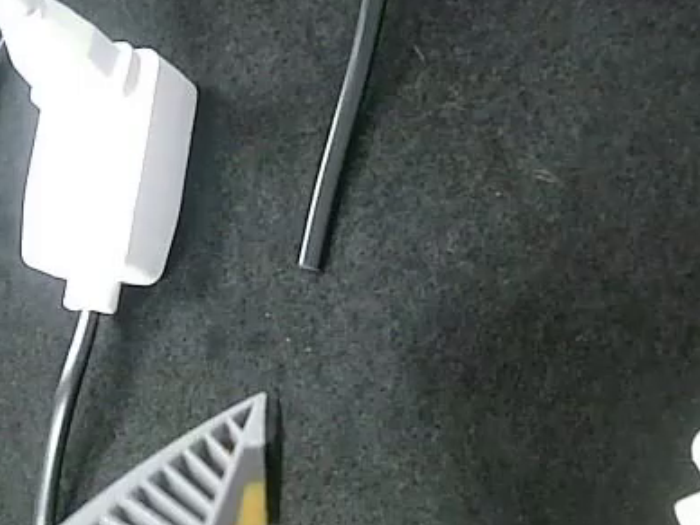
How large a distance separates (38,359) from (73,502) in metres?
0.038

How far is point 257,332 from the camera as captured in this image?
179 mm

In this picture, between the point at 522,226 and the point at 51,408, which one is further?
the point at 51,408

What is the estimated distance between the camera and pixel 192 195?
19.1 cm

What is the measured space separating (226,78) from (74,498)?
4.15 inches

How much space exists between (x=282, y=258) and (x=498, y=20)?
0.066 metres

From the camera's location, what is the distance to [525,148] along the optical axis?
163 mm

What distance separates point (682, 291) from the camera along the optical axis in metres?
0.150

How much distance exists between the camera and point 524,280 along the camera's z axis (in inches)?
6.31

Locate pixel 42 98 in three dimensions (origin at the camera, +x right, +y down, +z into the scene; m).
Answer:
(-0.073, -0.039, 0.194)

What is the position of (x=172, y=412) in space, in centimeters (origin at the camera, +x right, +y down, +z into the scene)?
(-4.1, 3.4, 18.5)

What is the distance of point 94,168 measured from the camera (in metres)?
0.190

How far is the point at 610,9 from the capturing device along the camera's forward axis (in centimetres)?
16.1

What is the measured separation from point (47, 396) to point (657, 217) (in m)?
0.147

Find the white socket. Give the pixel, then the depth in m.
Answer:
[105,165], 0.189 m

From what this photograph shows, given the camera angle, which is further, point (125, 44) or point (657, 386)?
point (125, 44)

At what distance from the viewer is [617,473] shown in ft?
0.493
